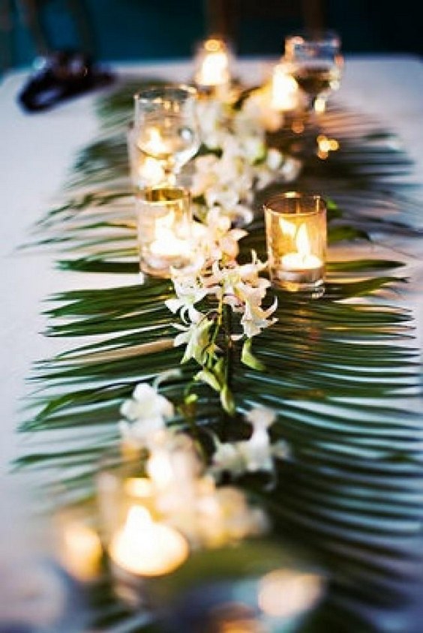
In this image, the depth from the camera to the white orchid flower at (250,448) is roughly 88 centimeters.
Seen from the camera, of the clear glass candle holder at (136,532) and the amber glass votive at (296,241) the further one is the amber glass votive.
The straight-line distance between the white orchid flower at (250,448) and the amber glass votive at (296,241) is 26 centimeters.
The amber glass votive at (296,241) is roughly 4 centimeters across.
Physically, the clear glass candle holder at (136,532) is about 8 centimeters in length.
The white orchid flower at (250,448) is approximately 5 centimeters in width.
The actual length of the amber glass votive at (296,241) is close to 7 centimeters.
